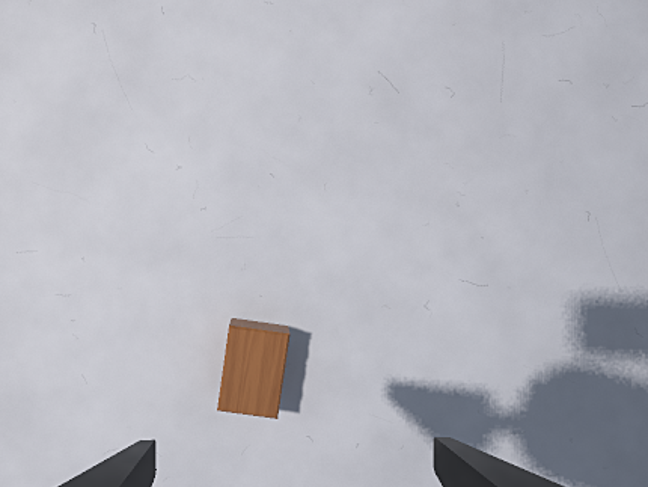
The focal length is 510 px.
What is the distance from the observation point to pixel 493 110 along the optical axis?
367mm

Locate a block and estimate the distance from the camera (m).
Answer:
(253, 368), 0.323 m

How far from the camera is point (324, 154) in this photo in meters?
0.353

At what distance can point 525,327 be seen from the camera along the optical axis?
37.5cm

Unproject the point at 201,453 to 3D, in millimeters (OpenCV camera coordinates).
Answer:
(-87, 147, 349)

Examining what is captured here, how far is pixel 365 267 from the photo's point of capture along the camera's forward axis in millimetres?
359

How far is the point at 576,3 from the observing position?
372mm

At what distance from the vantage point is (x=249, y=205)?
348 mm

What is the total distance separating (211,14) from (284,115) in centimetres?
8.5

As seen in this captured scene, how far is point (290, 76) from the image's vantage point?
1.142 ft

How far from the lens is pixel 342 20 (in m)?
0.352

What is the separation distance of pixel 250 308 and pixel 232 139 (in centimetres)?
11.8

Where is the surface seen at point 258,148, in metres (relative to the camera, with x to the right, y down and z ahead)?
(-0.046, -0.066, 0.347)
